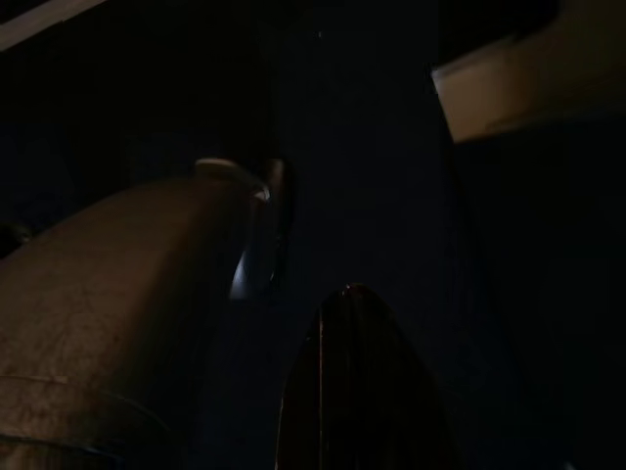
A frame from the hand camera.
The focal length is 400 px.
Q1. Taking depth into account, what's the distance between the point at (77, 309) and the point at (353, 42) in inches? Round it. Leave out the unit.
A1. 23

Q2. Give the depth of the point at (98, 324) relative to the camera. (in inches) Round it. Leave out the unit.
A2. 4

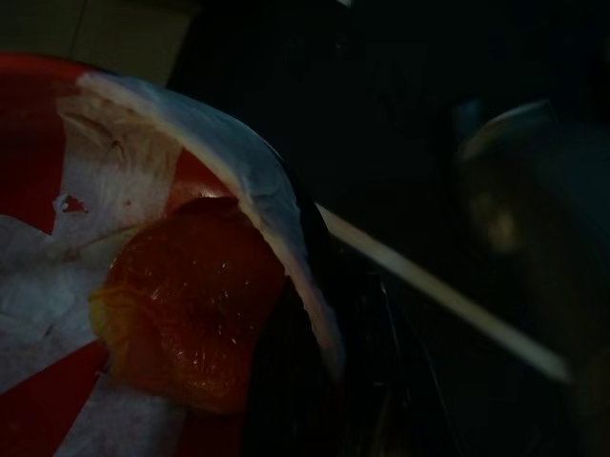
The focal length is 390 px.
Q3. Taking depth into account, what's the distance between the point at (349, 436) and the point at (131, 413) in inches? Round it. Leave out the unit.
A3. 4

Q4. Give the depth of the point at (59, 145) relative to the camera. (in inches) Round it. Leave out the unit.
A4. 4

